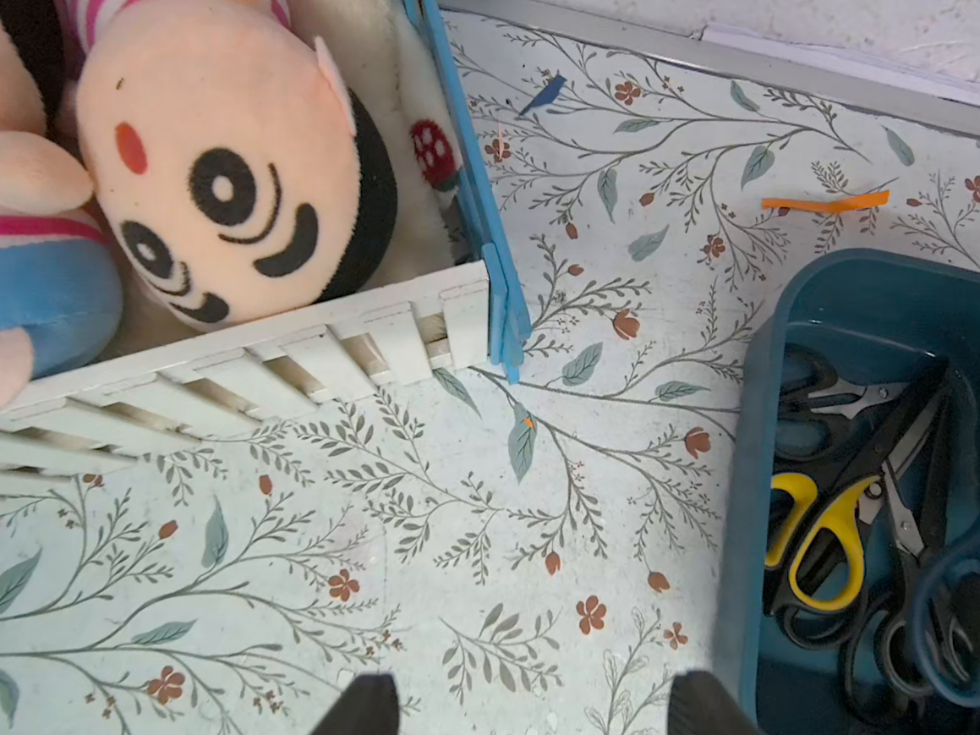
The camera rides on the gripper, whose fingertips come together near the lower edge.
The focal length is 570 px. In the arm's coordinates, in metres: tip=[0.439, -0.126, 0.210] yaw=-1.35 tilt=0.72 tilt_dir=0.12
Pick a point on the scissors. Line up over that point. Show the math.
Scissors: at (832, 489)
Spot straight below the gripper: (520, 589)
Offset right in the image ≈ 0.168 m
Offset up in the image ≈ 0.046 m
Image right, in the arm's axes = (cos(yaw), sin(yaw)) = (cos(-1.35), sin(-1.35)) = (0.219, -0.976)
Image up, in the arm's axes = (-sin(yaw), cos(yaw)) = (0.976, 0.219)
Move = offset right × image right + offset up × image up = 0.168 × (0.219, -0.976) + 0.046 × (0.976, 0.219) = (0.082, -0.154) m
Goal = tip + move = (0.439, -0.126) + (0.082, -0.154) = (0.521, -0.280) m
Distance to move = √(0.082² + (-0.154)²) = 0.174 m
Lined up to begin with (within 0.02 m)? 0.174 ≥ 0.02, so no
